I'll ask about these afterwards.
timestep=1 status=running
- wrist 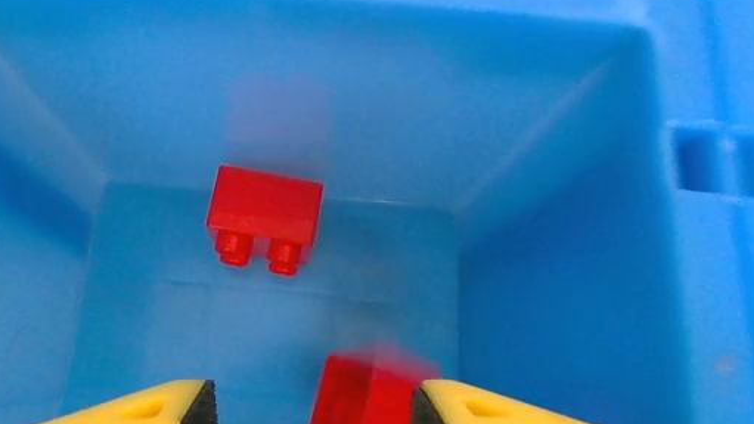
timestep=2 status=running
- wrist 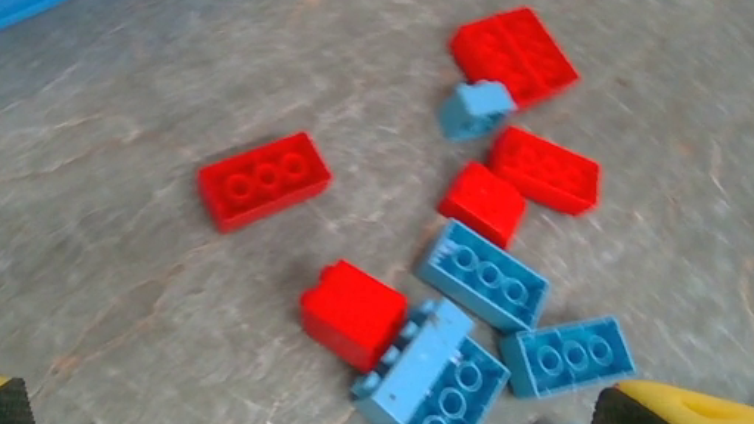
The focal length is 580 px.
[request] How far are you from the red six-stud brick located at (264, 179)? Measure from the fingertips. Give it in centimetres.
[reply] About 21.8cm.
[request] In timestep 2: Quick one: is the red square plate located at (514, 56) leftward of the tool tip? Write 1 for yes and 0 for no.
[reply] 0
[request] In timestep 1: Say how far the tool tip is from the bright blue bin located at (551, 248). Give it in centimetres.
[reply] About 7.4cm.
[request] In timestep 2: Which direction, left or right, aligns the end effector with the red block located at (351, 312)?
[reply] Right.
